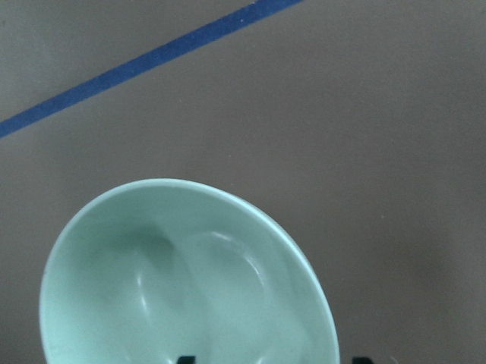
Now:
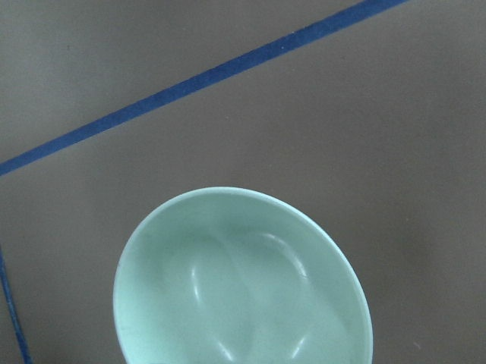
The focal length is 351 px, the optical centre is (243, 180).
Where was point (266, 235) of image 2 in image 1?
[224, 235]
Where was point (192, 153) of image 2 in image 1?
[142, 143]
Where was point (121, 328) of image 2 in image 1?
[51, 347]
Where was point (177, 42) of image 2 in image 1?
[124, 16]
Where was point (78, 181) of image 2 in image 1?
[16, 176]
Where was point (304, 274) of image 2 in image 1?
[266, 281]
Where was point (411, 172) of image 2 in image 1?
[387, 162]
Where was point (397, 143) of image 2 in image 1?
[371, 129]
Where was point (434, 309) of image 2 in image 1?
[413, 317]
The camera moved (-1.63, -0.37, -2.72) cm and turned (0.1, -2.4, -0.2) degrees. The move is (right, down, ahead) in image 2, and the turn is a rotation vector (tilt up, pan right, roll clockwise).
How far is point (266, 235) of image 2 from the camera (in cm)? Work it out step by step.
Same point in image 1: (224, 235)
Lens distortion: small
Without the rotation = (224, 235) rotated by (-0.1, 2.4, 0.2) degrees = (239, 236)
Shift in x = 239 - 266 = -27 px
Pixels from centre = 239 - 243 = -4 px
Depth = (focal length * move right - pixels from centre * move ahead) / shift = (351 * (-1.63) - (-4) * (-2.72)) / (-27) = (-572.13 - 10.88) / (-27) = -583.01 / (-27) = 21.6 cm
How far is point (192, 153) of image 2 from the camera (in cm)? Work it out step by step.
Same point in image 1: (142, 143)
Lens distortion: small
Without the rotation = (142, 143) rotated by (-0.1, 2.4, 0.2) degrees = (158, 144)
Shift in x = 158 - 192 = -34 px
Pixels from centre = 158 - 243 = -85 px
Depth = (focal length * move right - pixels from centre * move ahead) / shift = (351 * (-1.63) - (-85) * (-2.72)) / (-34) = (-572.13 - 231.2) / (-34) = -803.33 / (-34) = 23.6 cm
